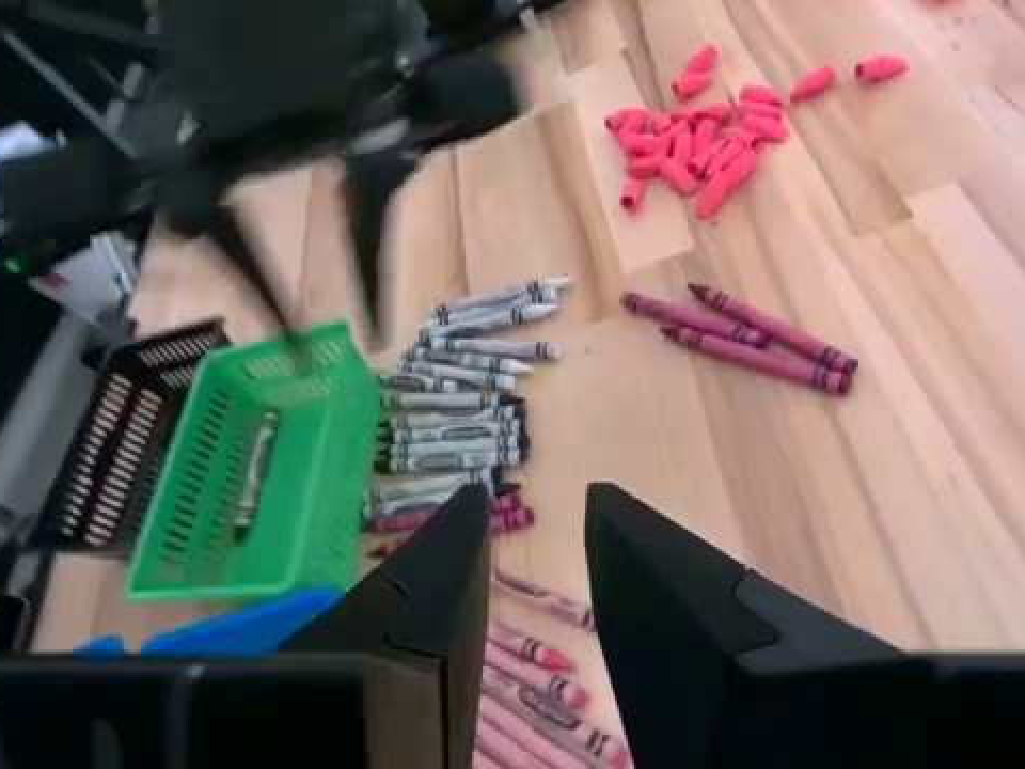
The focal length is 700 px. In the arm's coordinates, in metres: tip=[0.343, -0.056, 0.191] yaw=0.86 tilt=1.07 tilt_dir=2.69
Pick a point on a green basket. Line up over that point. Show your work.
Green basket: at (171, 552)
Spot straight below the gripper: (734, 737)
Offset right in the picture ~ -0.267 m
Offset up in the picture ~ 0.104 m
Picture right, in the arm's axes = (cos(yaw), sin(yaw)) = (cos(0.86), sin(0.86)) = (0.652, 0.758)
Picture up, in the arm's axes = (-sin(yaw), cos(yaw)) = (-0.758, 0.652)
Move = offset right * picture right + offset up * picture up = -0.267 * (0.652, 0.758) + 0.104 * (-0.758, 0.652) = (-0.253, -0.135) m
New position = tip + move = (0.343, -0.056) + (-0.253, -0.135) = (0.090, -0.191) m
Length of the move = sqrt((-0.253)**2 + (-0.135)**2) = 0.287 m
Lined up to begin with (within 0.02 m)? 0.287 >= 0.02, so no
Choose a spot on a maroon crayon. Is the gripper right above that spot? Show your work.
Maroon crayon: at (718, 300)
Spot straight below the gripper: (734, 737)
Offset right in the picture ~ 0.036 m (as if seen from straight overhead; perspective puts the point's pixel left of the landing spot)
Offset up in the picture ~ 0.192 m
Picture right, in the arm's axes = (cos(yaw), sin(yaw)) = (cos(0.86), sin(0.86)) = (0.652, 0.758)
Picture up, in the arm's axes = (-sin(yaw), cos(yaw)) = (-0.758, 0.652)
Move = offset right * picture right + offset up * picture up = 0.036 * (0.652, 0.758) + 0.192 * (-0.758, 0.652) = (-0.122, 0.152) m
New position = tip + move = (0.343, -0.056) + (-0.122, 0.152) = (0.221, 0.096) m
Length of the move = sqrt((-0.122)**2 + 0.152**2) = 0.195 m
Lined up (within 0.02 m)? 0.195 >= 0.02, so no
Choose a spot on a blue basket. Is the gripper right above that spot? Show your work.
Blue basket: at (248, 631)
Spot straight below the gripper: (734, 737)
Offset right in the picture ~ -0.195 m
Offset up in the picture ~ 0.050 m
Picture right, in the arm's axes = (cos(yaw), sin(yaw)) = (cos(0.86), sin(0.86)) = (0.652, 0.758)
Picture up, in the arm's axes = (-sin(yaw), cos(yaw)) = (-0.758, 0.652)
Move = offset right * picture right + offset up * picture up = -0.195 * (0.652, 0.758) + 0.050 * (-0.758, 0.652) = (-0.165, -0.115) m
New position = tip + move = (0.343, -0.056) + (-0.165, -0.115) = (0.178, -0.171) m
Length of the move = sqrt((-0.165)**2 + (-0.115)**2) = 0.201 m
Lined up (within 0.02 m)? 0.201 >= 0.02, so no
